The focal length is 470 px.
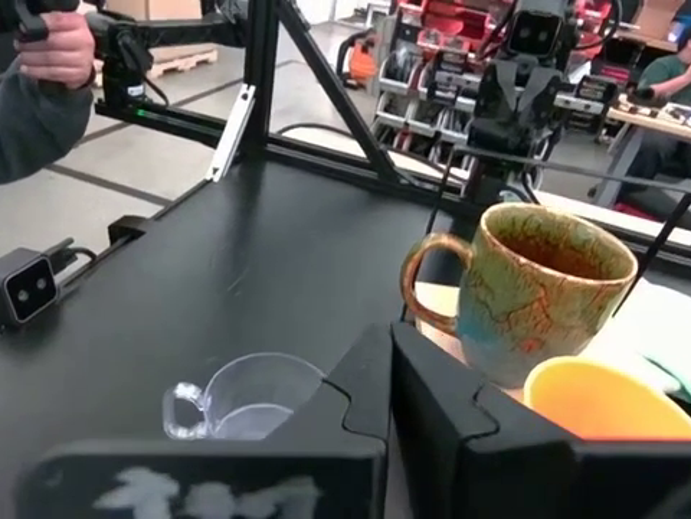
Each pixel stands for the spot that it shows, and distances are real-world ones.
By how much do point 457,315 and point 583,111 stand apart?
0.970 ft

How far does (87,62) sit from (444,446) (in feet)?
2.083

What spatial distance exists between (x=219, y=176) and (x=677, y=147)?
277.9 cm

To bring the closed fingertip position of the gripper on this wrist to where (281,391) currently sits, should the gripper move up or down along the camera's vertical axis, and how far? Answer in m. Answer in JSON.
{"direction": "down", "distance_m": 0.066}

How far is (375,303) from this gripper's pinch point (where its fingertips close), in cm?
37.1

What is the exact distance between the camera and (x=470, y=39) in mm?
2206

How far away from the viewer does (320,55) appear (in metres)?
0.639

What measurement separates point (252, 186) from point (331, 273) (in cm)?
21.2

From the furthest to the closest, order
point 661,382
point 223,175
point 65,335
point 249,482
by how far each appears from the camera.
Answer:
1. point 223,175
2. point 661,382
3. point 65,335
4. point 249,482

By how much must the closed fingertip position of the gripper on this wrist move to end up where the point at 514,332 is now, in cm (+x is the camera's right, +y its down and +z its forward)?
(10.0, 2.8, 19.0)

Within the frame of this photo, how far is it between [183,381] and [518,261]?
0.850 feet

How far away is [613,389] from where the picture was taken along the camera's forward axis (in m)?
0.241

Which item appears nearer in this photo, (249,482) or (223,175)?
(249,482)

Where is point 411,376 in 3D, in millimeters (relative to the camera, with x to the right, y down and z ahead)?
(11, 20, 80)

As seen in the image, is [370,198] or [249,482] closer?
[249,482]

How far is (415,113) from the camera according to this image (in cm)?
230.0

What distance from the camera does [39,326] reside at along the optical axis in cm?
37.4

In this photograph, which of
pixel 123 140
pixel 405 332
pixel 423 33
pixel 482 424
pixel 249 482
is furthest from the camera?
pixel 123 140

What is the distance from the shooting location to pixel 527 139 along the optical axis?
0.612 m

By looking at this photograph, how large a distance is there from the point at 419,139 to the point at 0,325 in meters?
2.203

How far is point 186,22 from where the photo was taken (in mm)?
805

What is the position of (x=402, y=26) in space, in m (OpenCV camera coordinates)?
(0.274, -1.121, 2.241)

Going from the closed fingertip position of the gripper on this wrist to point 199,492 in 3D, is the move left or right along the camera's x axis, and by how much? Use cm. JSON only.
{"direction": "left", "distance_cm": 2.1}

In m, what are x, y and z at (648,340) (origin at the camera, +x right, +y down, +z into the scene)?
(0.311, 0.084, 0.475)

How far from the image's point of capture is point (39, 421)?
30.6cm

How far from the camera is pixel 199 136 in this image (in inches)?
29.99

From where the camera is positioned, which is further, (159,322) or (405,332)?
(159,322)
